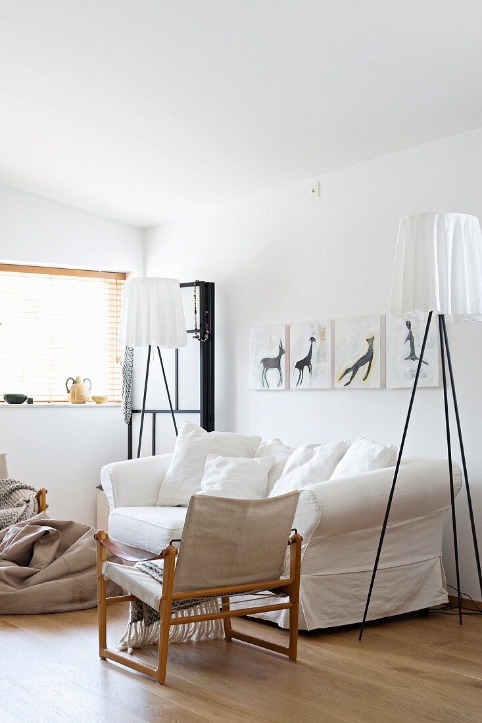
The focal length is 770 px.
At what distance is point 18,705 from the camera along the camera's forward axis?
9.02 feet

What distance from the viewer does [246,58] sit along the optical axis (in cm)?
380

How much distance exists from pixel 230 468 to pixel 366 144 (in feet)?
6.95

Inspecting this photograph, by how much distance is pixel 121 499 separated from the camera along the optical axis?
4.92 meters

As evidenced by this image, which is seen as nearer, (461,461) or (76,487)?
(461,461)

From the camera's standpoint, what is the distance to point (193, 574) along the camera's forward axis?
3000mm

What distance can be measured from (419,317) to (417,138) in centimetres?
111

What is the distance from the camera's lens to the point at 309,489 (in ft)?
11.7

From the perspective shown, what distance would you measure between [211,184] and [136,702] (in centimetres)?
385

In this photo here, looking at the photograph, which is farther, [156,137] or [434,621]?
[156,137]

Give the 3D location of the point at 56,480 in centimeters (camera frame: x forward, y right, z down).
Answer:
(645, -154, 100)

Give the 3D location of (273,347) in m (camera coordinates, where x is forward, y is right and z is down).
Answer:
(5.48, 0.23, -0.10)

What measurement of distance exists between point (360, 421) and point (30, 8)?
9.67ft

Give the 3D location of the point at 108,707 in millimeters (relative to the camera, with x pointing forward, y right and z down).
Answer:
(2717, -469, 1222)

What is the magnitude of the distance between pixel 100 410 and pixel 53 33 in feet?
11.7

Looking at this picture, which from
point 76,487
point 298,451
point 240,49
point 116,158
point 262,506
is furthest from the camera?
point 76,487

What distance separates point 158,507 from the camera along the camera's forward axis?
16.2 ft

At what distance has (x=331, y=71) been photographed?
382cm

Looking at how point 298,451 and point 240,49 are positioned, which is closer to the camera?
point 240,49

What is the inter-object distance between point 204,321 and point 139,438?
106 centimetres

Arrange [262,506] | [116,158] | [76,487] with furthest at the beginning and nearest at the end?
[76,487] > [116,158] > [262,506]

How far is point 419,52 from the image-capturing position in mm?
3529

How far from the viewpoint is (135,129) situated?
492 centimetres
